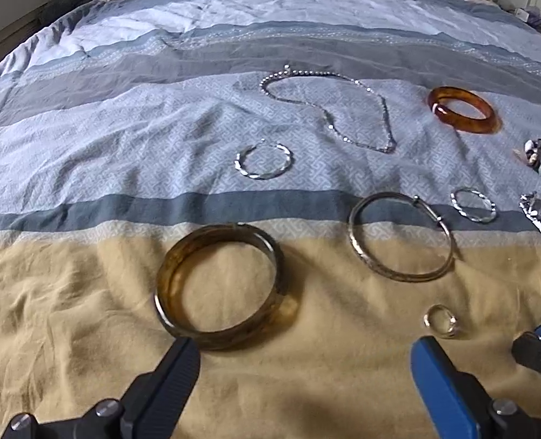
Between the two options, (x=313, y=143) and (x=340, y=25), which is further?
(x=340, y=25)

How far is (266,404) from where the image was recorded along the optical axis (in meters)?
0.130

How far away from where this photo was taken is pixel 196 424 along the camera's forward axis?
0.421 feet

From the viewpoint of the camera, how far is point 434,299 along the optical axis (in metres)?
0.165

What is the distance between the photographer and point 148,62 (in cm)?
41.2

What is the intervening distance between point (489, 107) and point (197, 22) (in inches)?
20.22

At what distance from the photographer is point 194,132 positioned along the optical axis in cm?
26.8

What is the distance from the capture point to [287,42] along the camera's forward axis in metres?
0.413

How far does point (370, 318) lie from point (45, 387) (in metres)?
0.188

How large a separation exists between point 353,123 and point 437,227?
4.77 inches

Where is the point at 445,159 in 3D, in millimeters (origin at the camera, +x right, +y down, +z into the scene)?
(141, -52, 242)

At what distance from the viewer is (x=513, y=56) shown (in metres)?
0.443

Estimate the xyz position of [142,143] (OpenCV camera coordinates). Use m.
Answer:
(-0.111, -0.067, 0.267)

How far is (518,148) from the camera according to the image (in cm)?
25.1

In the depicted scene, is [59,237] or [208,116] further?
[208,116]

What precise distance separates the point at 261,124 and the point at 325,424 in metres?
0.222

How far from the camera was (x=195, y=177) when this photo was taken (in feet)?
0.766

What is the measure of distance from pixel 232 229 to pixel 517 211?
0.696 feet

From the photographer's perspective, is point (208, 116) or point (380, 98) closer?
point (208, 116)

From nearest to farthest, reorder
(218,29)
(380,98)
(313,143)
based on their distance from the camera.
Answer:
(313,143) < (380,98) < (218,29)

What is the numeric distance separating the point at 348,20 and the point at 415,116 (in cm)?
36.0

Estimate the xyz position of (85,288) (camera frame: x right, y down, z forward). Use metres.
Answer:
(-0.117, 0.040, 0.181)

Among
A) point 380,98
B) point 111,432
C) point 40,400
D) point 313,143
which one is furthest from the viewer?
point 380,98
